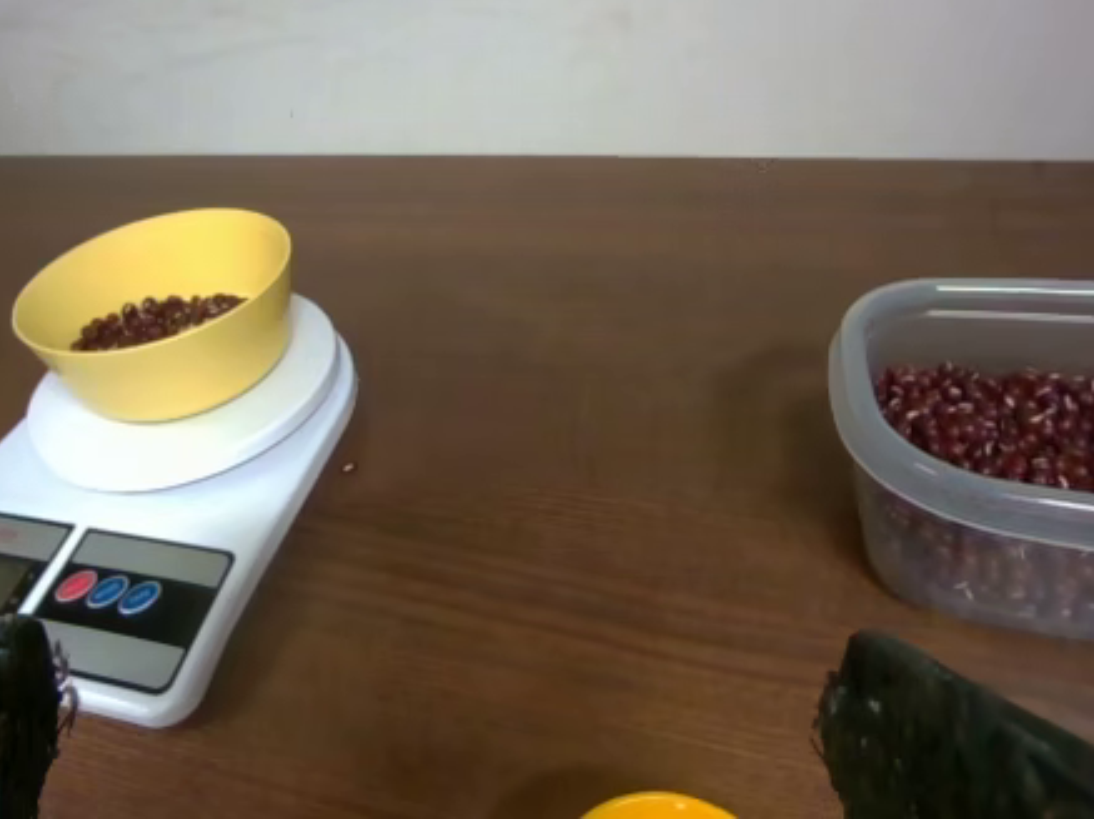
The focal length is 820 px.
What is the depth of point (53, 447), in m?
0.34
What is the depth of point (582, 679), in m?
0.27
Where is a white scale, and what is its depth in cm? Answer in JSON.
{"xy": [103, 532], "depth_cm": 31.6}
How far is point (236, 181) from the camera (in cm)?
64.8
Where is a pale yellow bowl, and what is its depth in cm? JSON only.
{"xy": [211, 251], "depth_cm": 39.4}
